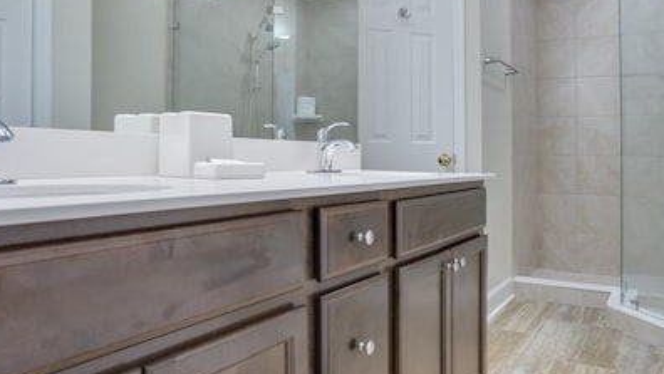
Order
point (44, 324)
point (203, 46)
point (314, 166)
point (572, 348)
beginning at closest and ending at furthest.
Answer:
point (44, 324) → point (203, 46) → point (314, 166) → point (572, 348)

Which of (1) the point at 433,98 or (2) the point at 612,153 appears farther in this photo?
(2) the point at 612,153

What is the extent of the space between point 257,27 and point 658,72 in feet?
8.41

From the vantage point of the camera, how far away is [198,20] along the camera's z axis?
1509mm

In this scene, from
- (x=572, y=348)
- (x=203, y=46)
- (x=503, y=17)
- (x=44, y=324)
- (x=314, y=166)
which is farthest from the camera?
(x=503, y=17)

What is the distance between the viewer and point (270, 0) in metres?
1.77

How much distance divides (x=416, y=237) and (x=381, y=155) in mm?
1234

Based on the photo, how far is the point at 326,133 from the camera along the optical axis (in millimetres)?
1905

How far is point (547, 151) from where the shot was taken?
12.1 feet

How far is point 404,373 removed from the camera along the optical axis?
4.17 feet

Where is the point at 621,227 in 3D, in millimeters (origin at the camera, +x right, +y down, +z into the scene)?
(1829, 261, 3063)

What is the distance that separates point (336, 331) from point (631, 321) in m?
2.20

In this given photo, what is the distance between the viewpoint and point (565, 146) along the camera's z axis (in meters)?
3.62

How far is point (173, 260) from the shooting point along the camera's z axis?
73 cm

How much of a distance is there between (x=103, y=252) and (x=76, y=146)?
26.4 inches

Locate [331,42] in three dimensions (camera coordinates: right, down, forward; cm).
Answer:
(0, -58, 205)

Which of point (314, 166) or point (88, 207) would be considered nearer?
point (88, 207)

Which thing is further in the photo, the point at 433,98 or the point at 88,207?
the point at 433,98

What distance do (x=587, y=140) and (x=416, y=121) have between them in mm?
1737

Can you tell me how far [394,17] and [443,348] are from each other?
5.37ft

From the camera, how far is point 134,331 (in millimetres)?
693

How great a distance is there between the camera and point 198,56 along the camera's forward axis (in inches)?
59.7

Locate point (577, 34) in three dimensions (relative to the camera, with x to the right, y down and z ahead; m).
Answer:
(1.80, -1.12, 3.51)
